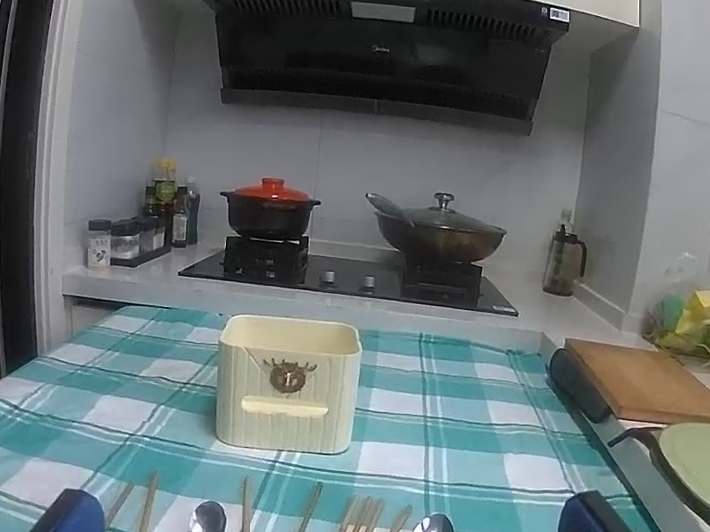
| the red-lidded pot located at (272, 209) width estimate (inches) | 7.8 |
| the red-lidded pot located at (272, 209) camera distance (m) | 1.235 |
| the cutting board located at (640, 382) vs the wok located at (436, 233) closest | cutting board |
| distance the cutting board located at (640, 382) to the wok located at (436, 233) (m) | 0.574 |
